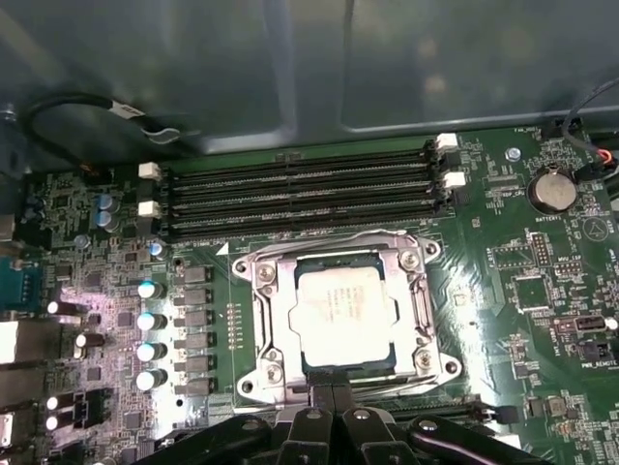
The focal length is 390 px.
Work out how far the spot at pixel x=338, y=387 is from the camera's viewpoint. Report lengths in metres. 0.142 m or so.
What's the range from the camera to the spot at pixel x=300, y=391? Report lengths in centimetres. Its depth is about 17.0 cm.
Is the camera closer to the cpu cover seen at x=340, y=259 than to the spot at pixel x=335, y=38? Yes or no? No
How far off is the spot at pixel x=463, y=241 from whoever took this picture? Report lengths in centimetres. 19.1 cm, roughly.
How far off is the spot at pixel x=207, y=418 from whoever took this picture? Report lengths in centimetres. 17.4 cm, roughly.
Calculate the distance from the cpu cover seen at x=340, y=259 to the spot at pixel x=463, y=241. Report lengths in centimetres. About 6.3 cm apart.
